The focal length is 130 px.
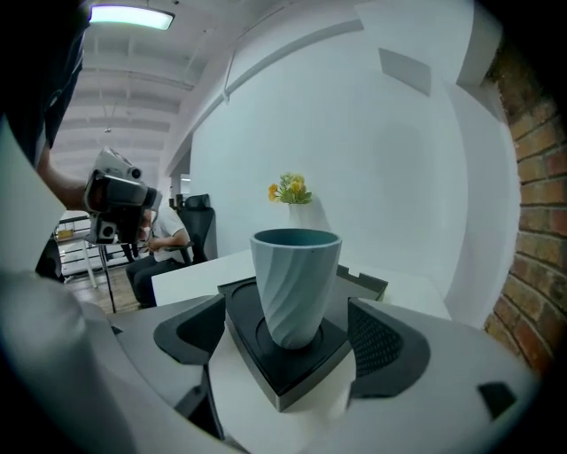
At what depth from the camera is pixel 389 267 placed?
0.43 metres

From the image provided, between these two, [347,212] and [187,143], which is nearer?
[347,212]

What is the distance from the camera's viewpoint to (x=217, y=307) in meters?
0.07

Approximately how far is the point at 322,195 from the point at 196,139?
6.269ft

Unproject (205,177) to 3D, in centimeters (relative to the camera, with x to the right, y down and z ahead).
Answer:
(-82.7, -54.5, 125.6)

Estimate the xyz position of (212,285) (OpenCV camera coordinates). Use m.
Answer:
(-0.219, 0.172, 0.365)

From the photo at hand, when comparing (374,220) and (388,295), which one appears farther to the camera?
(374,220)

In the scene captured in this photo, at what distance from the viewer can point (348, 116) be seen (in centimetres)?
42.9

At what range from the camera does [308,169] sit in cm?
57.9

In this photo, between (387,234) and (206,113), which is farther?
(206,113)

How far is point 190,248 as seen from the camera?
97.8cm

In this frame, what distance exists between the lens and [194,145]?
57.31 inches

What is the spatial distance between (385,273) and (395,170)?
0.38 m

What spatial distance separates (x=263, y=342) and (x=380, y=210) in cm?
52.6

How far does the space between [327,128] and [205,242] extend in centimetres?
155.7

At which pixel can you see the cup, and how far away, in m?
(295,274), 0.088 m

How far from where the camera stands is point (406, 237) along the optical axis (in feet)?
1.25

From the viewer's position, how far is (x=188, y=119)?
5.008 feet
